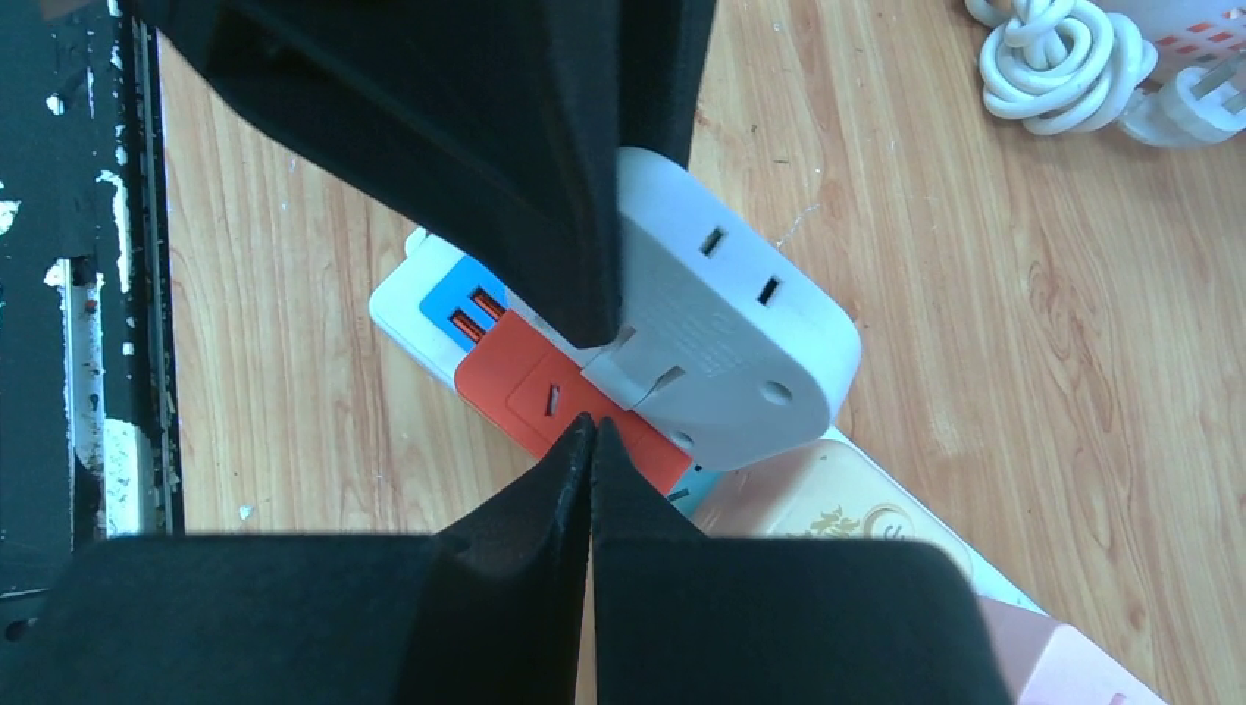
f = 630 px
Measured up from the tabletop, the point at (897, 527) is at 0.090 m.
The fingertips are 0.093 m off the tabletop.
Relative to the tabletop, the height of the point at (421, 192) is 0.135 m.
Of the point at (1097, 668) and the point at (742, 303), the point at (1097, 668) is lower.
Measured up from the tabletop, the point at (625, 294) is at 0.133 m.
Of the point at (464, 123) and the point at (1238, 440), the point at (464, 123) is higher.
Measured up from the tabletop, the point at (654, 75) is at 0.153 m.
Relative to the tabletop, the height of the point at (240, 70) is 0.149 m.
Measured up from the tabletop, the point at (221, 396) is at 0.000 m.
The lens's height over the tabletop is 0.242 m.
